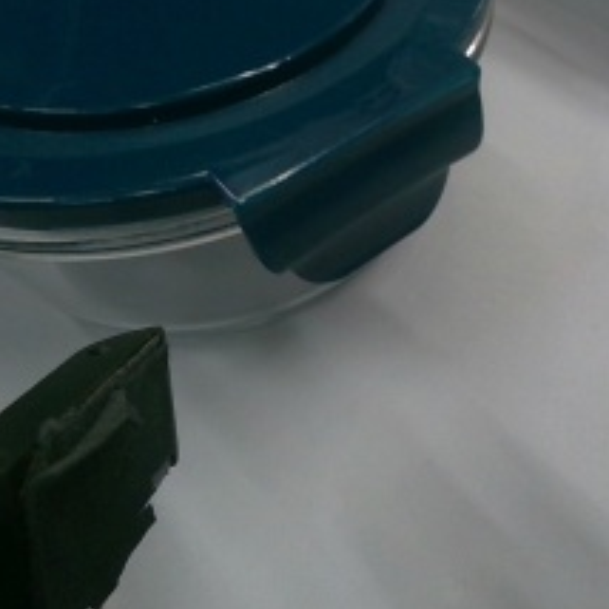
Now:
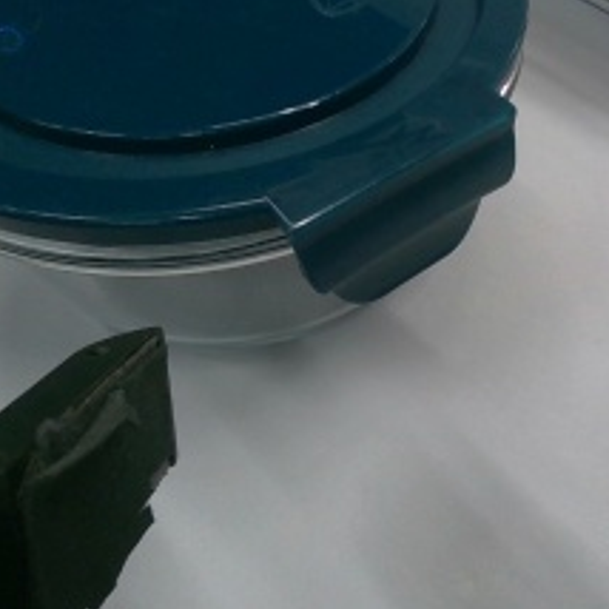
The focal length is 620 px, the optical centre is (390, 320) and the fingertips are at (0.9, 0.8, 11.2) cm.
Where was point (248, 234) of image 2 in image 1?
[196, 216]
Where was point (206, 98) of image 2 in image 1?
[152, 71]
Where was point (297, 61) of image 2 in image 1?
[250, 26]
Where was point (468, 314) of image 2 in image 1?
[451, 296]
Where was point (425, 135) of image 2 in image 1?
[383, 99]
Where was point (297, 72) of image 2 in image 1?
[249, 35]
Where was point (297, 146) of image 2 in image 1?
[248, 115]
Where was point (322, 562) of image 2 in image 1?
[310, 559]
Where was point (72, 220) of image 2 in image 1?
[16, 204]
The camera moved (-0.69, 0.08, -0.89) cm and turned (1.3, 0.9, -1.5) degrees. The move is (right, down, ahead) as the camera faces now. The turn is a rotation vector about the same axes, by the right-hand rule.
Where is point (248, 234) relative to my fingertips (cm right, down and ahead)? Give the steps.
Match in image 1: (196, 216)
Lens distortion: small
Corrected for the turn = (196, 216) rotated by (-1.3, -0.9, 1.5) degrees = (189, 225)
Shift in x = 189 - 248 = -59 px
Pixels from centre = 189 - 390 = -201 px
Depth = (focal length × move right - pixels from centre × move ahead) / shift = (620 × (-0.69) - (-201) × (-0.89)) / (-59) = (-427.8 - 178.89) / (-59) = -606.69 / (-59) = 10.3 cm
Right of the camera = (x - centre x) × depth / focal length = (248 - 390) × 10.3 / 620 = -2.4 cm
Down from the camera = (y - centre y) × depth / focal length = (234 - 320) × 10.3 / 620 = -1.4 cm
Offset = (right, down, depth) - fingertips = (-2.4, -1.4, 10.3) - (0.9, 0.8, 11.2) = (-3.3, -2.2, -0.9) cm
If I closed now, would that point be between the fingertips? no
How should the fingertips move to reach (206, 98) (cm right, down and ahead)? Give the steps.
Match in image 1: (152, 71)
Lens distortion: small
Corrected for the turn = (152, 71) rotated by (-1.3, -0.9, 1.5) degrees = (149, 80)
Shift in x = 149 - 206 = -57 px
Pixels from centre = 149 - 390 = -241 px
Depth = (focal length × move right - pixels from centre × move ahead) / shift = (620 × (-0.69) - (-241) × (-0.89)) / (-57) = (-427.8 - 214.49) / (-57) = -642.29 / (-57) = 11.3 cm
Right of the camera = (x - centre x) × depth / focal length = (206 - 390) × 11.3 / 620 = -3.4 cm
Down from the camera = (y - centre y) × depth / focal length = (98 - 320) × 11.3 / 620 = -4.0 cm
Offset = (right, down, depth) - fingertips = (-3.4, -4.0, 11.3) - (0.9, 0.8, 11.2) = (-4.3, -4.8, 0.1) cm
If I closed now, would that point be between the fingertips? no
